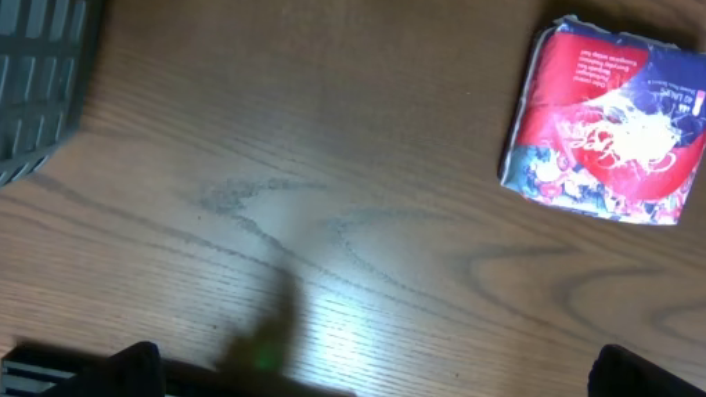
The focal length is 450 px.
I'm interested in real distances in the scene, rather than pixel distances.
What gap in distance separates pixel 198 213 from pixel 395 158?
163 millimetres

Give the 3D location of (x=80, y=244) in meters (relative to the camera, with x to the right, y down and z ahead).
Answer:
(-0.217, 0.037, 0.367)

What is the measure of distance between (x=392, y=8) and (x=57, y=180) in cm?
28.7

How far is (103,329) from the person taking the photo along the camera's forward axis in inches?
15.10

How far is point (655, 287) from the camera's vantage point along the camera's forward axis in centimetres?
39.2

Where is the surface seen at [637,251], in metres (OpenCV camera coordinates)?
(0.252, 0.047, 0.383)

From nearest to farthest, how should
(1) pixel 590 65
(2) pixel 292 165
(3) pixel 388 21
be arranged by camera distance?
1. (1) pixel 590 65
2. (3) pixel 388 21
3. (2) pixel 292 165

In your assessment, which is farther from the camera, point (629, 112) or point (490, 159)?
point (490, 159)

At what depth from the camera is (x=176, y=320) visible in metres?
0.384

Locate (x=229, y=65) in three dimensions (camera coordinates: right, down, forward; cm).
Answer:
(-9.1, -9.9, 34.0)

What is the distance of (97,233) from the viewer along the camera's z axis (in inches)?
14.38

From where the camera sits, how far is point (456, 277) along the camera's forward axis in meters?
0.384

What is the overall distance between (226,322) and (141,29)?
0.239m

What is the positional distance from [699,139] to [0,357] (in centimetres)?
57.4

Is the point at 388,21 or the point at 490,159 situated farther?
the point at 490,159

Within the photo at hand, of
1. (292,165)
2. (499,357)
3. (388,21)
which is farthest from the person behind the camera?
(499,357)

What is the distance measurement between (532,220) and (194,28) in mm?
305

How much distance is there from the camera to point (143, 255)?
0.371m

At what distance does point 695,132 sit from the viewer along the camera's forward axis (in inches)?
11.78

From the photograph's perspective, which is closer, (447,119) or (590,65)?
(590,65)

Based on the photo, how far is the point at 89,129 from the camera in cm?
34.8

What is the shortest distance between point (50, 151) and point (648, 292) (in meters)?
0.495

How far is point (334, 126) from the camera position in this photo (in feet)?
1.155
